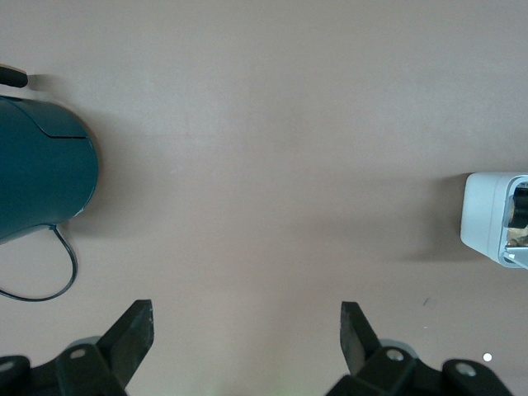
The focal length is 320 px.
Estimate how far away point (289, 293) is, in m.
0.645
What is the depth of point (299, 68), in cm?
57.0
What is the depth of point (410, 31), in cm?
55.8
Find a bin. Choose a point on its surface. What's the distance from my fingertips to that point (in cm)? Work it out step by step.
Where the fingertips would meet: at (246, 322), depth ≈ 16.4 cm
Bin: at (492, 219), depth ≈ 51.8 cm
Ahead = object depth - fingertip depth = 51.8 - 16.4 = 35.4 cm
Right of the fingertips ≈ 37.9 cm
Down from the fingertips ≈ -3.4 cm
Straight-line distance = √(ahead² + right² + down²) = √(35.4² + 37.9² + (-3.4)²) = 52.0 cm
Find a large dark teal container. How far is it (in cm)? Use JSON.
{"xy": [41, 168], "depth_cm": 45.0}
